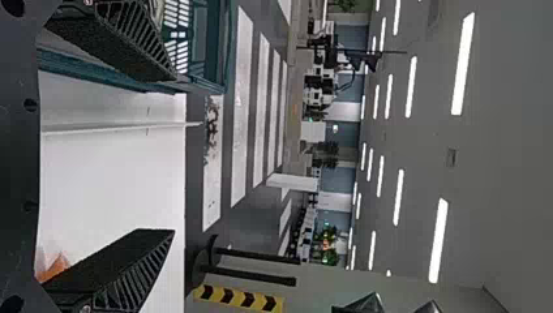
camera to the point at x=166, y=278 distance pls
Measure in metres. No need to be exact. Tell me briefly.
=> The depth of the point at x=166, y=278 is 0.63 m.
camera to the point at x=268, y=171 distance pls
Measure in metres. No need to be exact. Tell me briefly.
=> The depth of the point at x=268, y=171 is 5.16 m.
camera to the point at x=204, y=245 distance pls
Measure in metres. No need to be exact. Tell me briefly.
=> The depth of the point at x=204, y=245 is 2.64 m.
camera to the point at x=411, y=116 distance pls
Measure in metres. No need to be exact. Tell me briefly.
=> The depth of the point at x=411, y=116 is 5.77 m.
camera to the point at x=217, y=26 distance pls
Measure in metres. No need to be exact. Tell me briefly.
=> The depth of the point at x=217, y=26 is 0.45 m.
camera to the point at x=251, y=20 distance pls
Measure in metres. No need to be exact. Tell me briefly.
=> The depth of the point at x=251, y=20 is 3.47 m.
